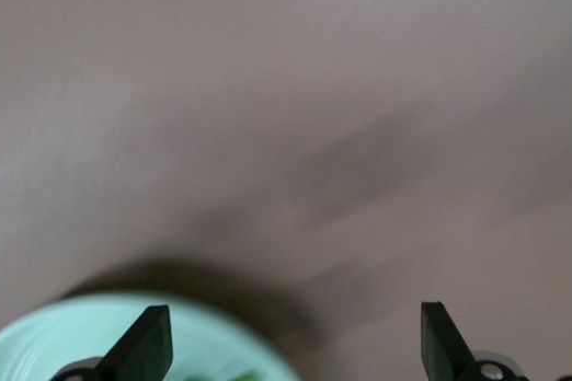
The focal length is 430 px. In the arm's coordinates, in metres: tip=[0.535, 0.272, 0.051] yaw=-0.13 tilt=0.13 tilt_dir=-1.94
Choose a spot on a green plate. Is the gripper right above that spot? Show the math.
Green plate: at (76, 328)
Going straight down, the gripper lands at: (307, 239)
Gap right in the image: about -0.126 m
Gap up in the image: about -0.047 m
Image right, in the arm's axes = (cos(yaw), sin(yaw)) = (cos(-0.13), sin(-0.13)) = (0.992, -0.130)
Image up, in the arm's axes = (-sin(yaw), cos(yaw)) = (0.130, 0.992)
Move = gap right * image right + gap up * image up = -0.126 * (0.992, -0.130) + (-0.047) * (0.130, 0.992) = (-0.131, -0.030) m
Target = tip + move = (0.535, 0.272) + (-0.131, -0.030) = (0.404, 0.242) m
Length of the move = sqrt((-0.131)^2 + (-0.030)^2) = 0.134 m
Lined up (within 0.02 m)? 0.134 >= 0.02, so no
